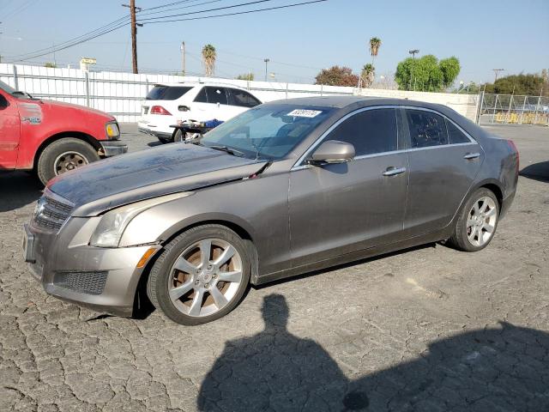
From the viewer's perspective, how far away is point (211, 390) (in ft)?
8.77

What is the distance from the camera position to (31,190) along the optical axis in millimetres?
7418

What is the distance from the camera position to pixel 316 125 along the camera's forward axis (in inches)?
155

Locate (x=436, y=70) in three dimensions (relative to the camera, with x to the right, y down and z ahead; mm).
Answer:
(22279, -18615, 63969)

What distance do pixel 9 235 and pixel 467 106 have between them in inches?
1309

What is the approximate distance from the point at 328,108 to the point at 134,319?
2.41 m

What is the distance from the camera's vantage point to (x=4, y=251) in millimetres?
4699

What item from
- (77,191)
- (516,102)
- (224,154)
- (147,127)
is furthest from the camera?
(516,102)

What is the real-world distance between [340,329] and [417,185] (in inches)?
65.5

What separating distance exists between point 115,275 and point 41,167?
4.43 m

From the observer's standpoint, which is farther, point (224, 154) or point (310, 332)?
point (224, 154)

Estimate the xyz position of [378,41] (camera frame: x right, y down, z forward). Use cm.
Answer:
(1419, -2237, 6322)

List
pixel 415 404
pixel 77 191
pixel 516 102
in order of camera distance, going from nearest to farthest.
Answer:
pixel 415 404, pixel 77 191, pixel 516 102

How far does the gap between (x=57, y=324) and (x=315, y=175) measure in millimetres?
2218

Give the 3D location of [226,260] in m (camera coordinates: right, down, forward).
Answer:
(-0.35, 0.40, 3.40)

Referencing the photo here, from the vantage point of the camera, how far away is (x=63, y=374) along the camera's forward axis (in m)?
2.77

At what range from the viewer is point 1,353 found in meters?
2.95

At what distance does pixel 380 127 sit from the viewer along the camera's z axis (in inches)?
167

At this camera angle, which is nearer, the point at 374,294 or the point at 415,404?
the point at 415,404

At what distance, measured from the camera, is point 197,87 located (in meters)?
12.7

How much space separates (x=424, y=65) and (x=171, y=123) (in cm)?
5972

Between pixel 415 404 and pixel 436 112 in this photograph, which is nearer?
pixel 415 404

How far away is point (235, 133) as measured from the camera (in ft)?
14.8
